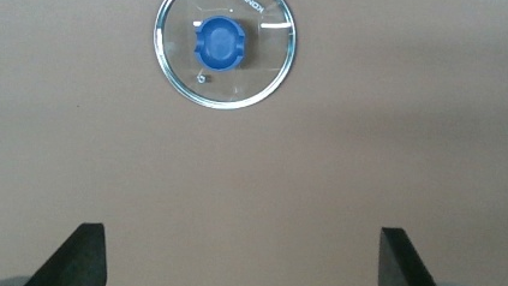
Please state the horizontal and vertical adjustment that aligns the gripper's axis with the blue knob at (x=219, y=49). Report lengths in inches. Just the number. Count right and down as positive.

(-2.0, -2.5)

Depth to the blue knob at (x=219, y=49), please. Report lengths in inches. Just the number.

20.6

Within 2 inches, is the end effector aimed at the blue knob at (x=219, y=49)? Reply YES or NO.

NO

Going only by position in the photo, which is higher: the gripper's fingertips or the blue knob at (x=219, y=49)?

the blue knob at (x=219, y=49)

